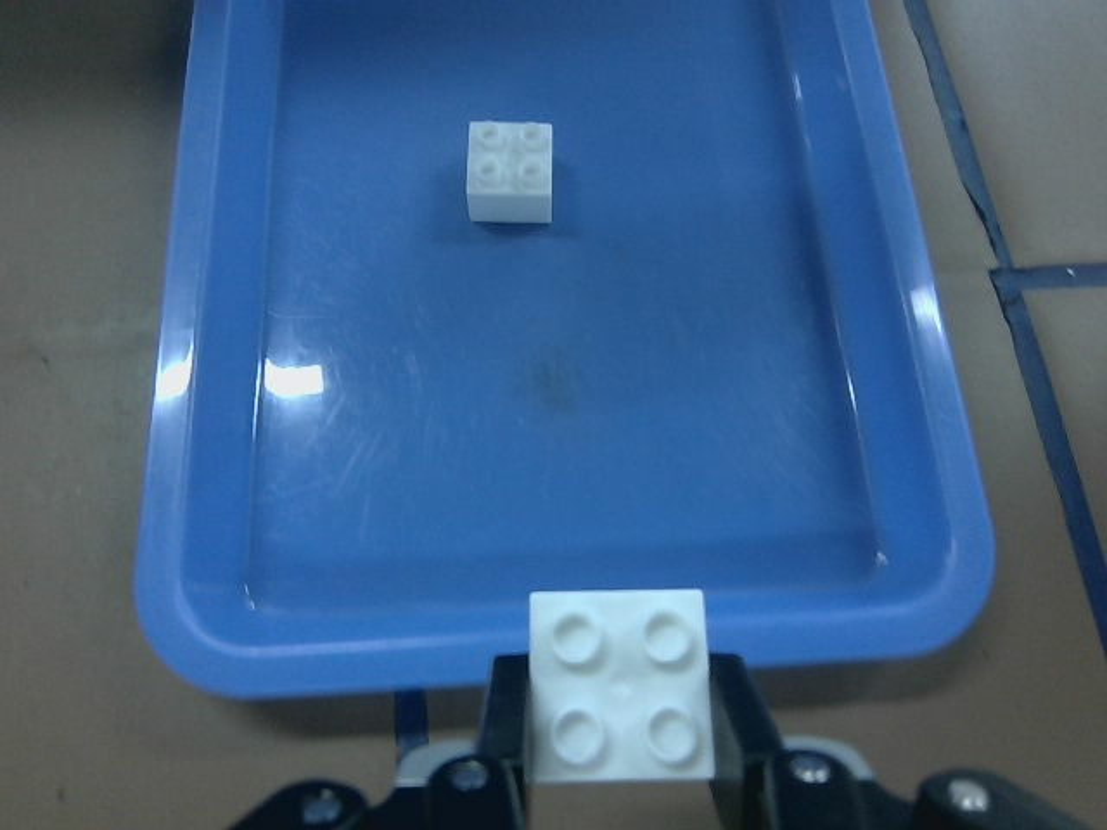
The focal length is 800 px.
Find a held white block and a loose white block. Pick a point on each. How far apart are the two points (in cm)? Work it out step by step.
Held white block: at (621, 683), depth ≈ 14.0 cm
Loose white block: at (511, 172), depth ≈ 30.1 cm
Gap in the image plane ≈ 14.1 cm
Depth gap = 30.1 - 14.0 = 16.1 cm
Total distance = √(gap in the image plane² + depth gap²) = √(14.1² + 16.1²) = 21.4 cm
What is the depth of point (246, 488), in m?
0.28
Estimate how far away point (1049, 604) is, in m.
0.27
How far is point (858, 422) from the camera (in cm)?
29.0
